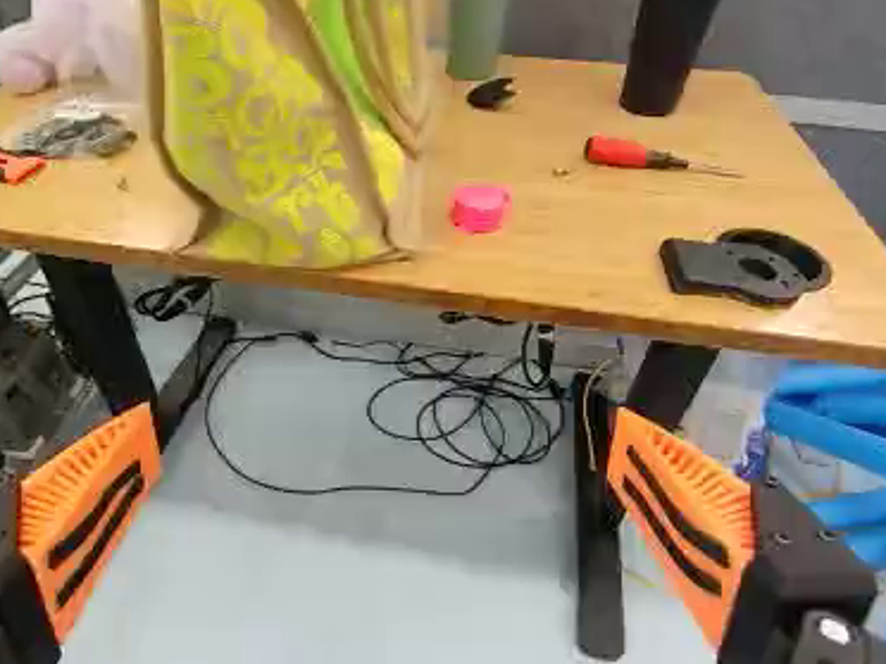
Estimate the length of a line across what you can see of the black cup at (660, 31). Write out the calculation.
Physical size: about 7.4 cm
Edge pixels: (636, 24), (697, 44)
Apparent size = sqrt((697 - 636)^2 + (44 - 24)^2) = 64 px
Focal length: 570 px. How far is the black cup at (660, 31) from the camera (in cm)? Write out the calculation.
Distance from the camera = focal length * physical size / apparent size = 570 * 7.4 / 64 = 65.9 cm
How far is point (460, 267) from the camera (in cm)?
50.5
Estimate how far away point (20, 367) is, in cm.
100.6
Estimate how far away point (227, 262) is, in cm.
50.9
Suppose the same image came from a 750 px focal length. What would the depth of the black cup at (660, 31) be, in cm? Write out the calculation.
Distance from the camera = focal length * physical size / apparent size = 750 * 7.4 / 64 = 86.7 cm
